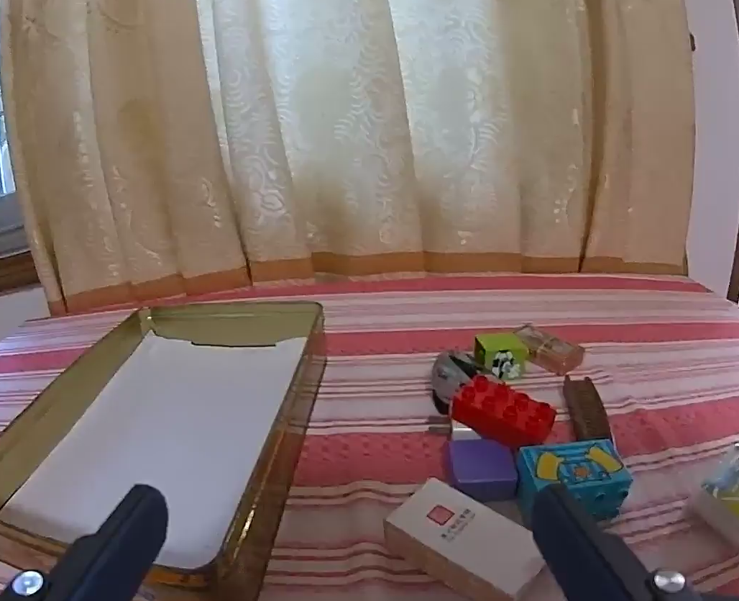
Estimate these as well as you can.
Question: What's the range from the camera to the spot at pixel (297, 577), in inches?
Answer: 7 inches

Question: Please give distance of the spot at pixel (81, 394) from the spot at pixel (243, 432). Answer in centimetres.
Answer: 15 centimetres

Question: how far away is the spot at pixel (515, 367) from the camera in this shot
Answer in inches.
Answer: 14 inches

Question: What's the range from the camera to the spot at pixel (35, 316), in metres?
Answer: 0.60 metres

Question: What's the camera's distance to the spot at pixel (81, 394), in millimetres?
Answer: 304 millimetres

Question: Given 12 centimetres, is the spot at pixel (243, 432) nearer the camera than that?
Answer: No

